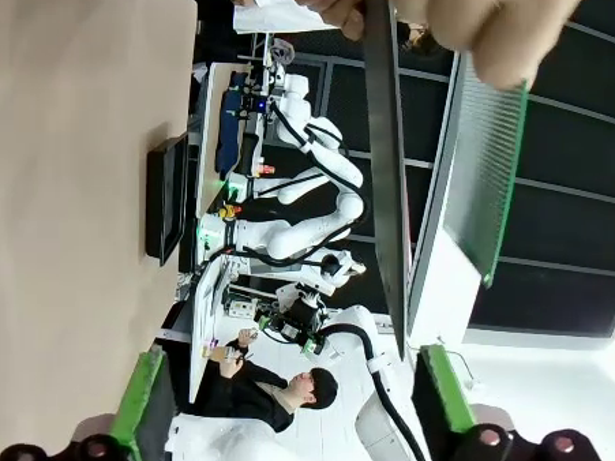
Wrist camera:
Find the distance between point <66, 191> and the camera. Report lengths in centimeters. 41.9 cm
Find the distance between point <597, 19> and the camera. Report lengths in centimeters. 433.6 cm
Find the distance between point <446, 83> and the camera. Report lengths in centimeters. 462.4 cm
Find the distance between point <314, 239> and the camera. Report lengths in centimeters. 207.7 cm
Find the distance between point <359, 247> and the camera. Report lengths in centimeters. 532.9 cm
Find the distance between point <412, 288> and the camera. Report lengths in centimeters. 528.5 cm
